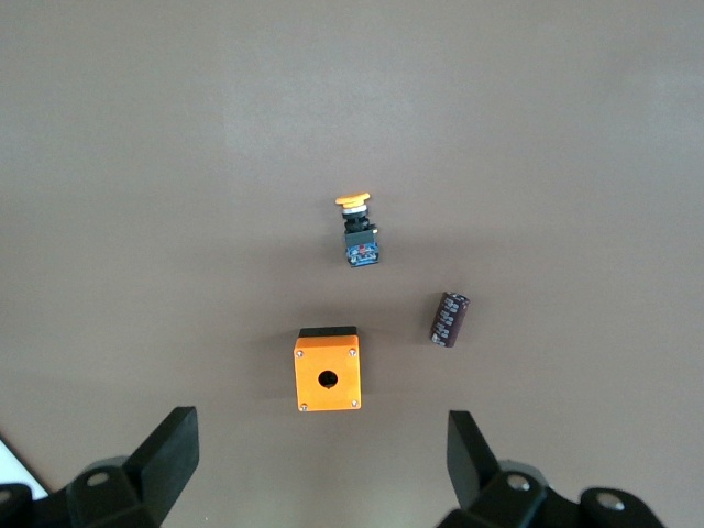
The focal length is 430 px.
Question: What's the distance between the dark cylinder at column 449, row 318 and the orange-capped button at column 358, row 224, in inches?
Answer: 6.1 in.

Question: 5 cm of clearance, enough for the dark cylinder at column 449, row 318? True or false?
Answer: True.

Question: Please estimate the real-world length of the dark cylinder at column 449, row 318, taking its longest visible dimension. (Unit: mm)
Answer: 65 mm.

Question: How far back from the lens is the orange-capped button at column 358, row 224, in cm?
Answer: 47.6 cm.

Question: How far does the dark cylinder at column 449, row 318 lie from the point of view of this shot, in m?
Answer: 0.505 m.

